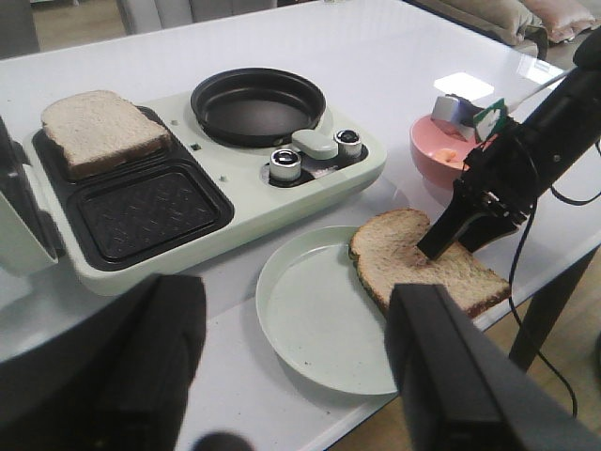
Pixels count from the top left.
**Am I right that point 369,115 is closer to the camera than point 513,172, or not?
Options: No | Yes**
No

**At what distance from the camera does point 587,372 appear?
Options: 437.7 centimetres | 128.3 centimetres | 236.9 centimetres | 808.6 centimetres**
128.3 centimetres

**Point 408,81 — depth?
Options: 46.4 centimetres | 140.4 centimetres | 26.7 centimetres | 80.7 centimetres**
80.7 centimetres

**the depth at point 34,211?
Options: 19.1 centimetres | 9.9 centimetres | 36.8 centimetres**
36.8 centimetres

**Estimate the true distance between point 546,39 and point 421,190.
Options: 130.0 centimetres | 79.9 centimetres**
130.0 centimetres

